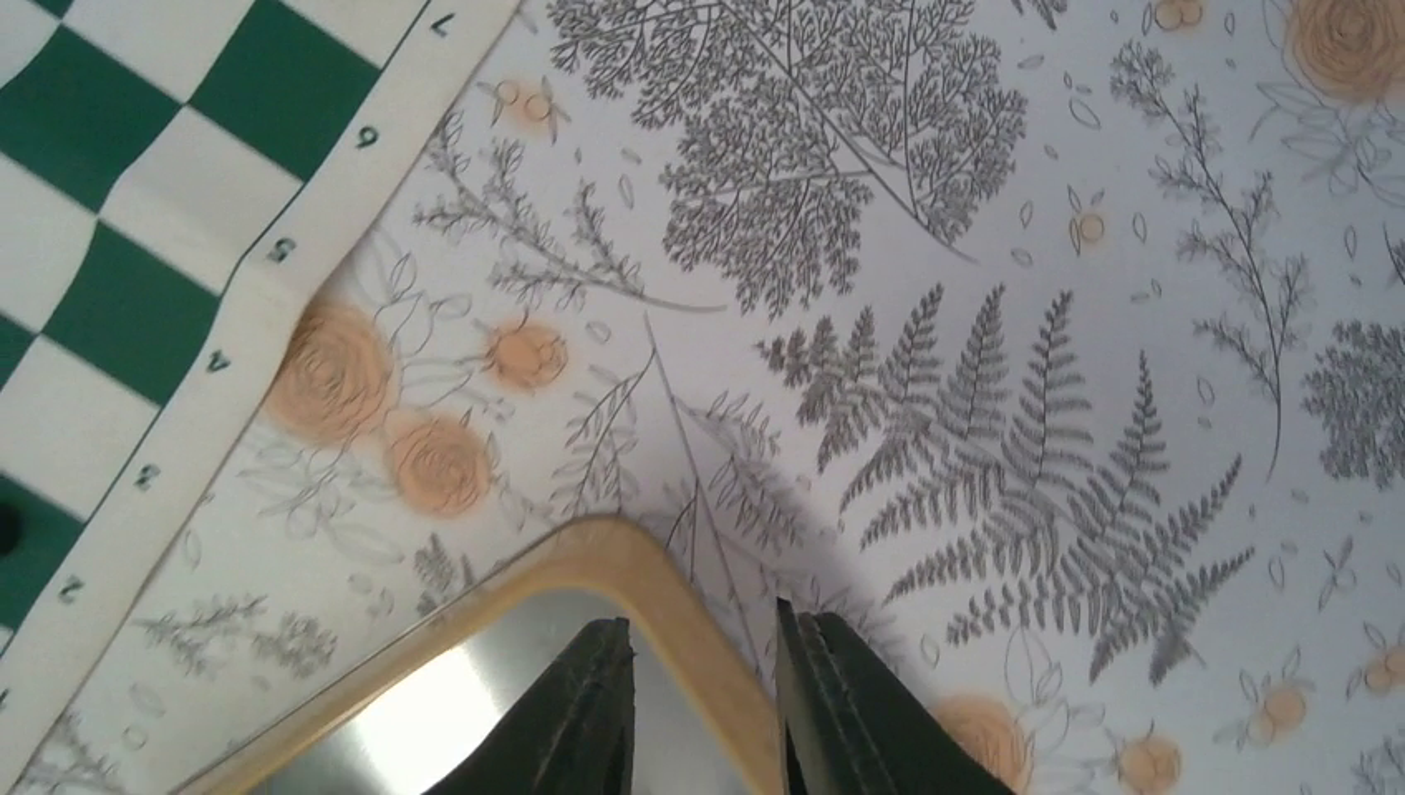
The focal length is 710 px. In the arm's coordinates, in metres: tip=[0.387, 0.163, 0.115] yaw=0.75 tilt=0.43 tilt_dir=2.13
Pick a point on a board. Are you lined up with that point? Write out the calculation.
Board: pixel (217, 125)
Going straight down, the gripper lands at: (692, 515)
Offset right in the image ≈ -0.126 m
Offset up in the image ≈ 0.107 m
Image right, in the arm's axes = (cos(yaw), sin(yaw)) = (cos(0.75), sin(0.75)) = (0.732, 0.682)
Image up, in the arm's axes = (-sin(yaw), cos(yaw)) = (-0.682, 0.732)
Move = offset right · image right + offset up · image up = -0.126 · (0.732, 0.682) + 0.107 · (-0.682, 0.732) = (-0.165, -0.008) m
Target = tip + move = (0.387, 0.163) + (-0.165, -0.008) = (0.222, 0.155) m
Distance to move = √((-0.165)² + (-0.008)²) = 0.165 m
Lined up (within 0.02 m)? 0.165 ≥ 0.02, so no
